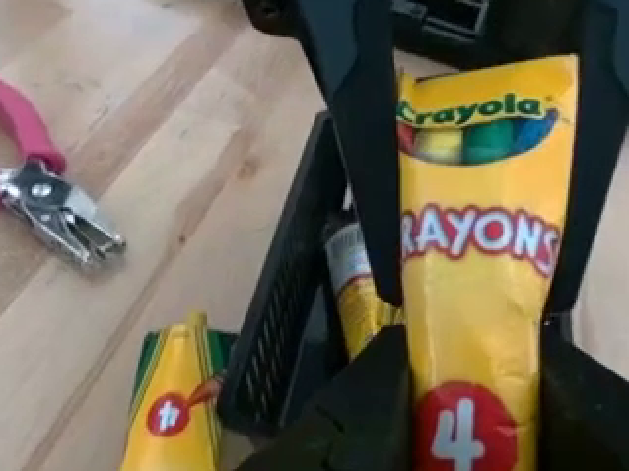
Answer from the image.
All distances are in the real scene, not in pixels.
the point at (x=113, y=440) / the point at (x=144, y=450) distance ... 0.028m
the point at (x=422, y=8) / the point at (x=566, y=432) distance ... 0.377m
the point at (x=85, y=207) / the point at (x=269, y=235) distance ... 0.078m
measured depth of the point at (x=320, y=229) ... 0.281m
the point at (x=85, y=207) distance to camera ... 0.282m
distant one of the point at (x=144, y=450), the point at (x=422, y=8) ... The point at (x=422, y=8)
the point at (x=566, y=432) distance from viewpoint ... 0.072m
